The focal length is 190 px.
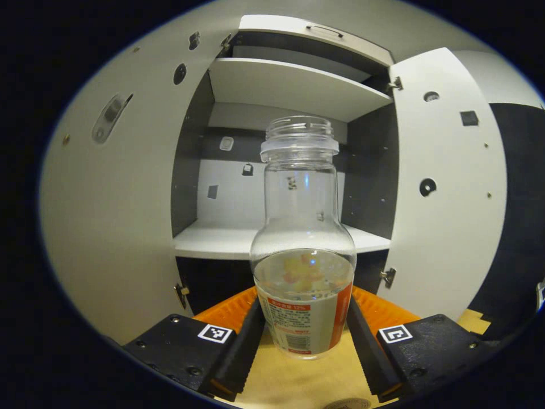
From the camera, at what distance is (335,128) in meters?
0.58

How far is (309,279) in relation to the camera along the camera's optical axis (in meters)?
0.08

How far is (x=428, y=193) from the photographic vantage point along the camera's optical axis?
24.7 centimetres

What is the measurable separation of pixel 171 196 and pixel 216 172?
25.8 cm

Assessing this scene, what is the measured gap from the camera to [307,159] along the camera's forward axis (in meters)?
0.09

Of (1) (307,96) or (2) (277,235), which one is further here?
(1) (307,96)

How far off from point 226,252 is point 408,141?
455 millimetres

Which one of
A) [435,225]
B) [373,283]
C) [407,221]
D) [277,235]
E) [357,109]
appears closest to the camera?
[277,235]

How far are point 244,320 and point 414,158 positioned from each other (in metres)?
0.42

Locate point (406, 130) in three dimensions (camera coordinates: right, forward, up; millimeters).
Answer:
(297, 301, 199)

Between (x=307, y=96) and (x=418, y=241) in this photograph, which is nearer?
(x=418, y=241)

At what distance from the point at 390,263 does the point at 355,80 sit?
27.24 inches

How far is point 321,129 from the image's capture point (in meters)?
0.08

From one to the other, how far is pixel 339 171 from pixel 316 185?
561 millimetres

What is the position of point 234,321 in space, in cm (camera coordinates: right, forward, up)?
(-2.8, 8.9, -8.1)

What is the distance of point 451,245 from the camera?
18.3 centimetres

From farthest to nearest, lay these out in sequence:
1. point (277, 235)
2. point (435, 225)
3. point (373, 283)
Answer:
point (373, 283) > point (435, 225) > point (277, 235)

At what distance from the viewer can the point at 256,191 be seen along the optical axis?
1.797 ft

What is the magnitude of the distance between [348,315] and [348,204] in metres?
0.52

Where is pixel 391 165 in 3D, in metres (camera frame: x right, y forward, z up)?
(0.285, 0.365, 0.112)

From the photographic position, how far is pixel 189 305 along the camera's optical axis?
31.7cm

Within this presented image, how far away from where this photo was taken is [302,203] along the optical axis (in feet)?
0.29

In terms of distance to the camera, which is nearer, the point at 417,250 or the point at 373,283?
the point at 417,250
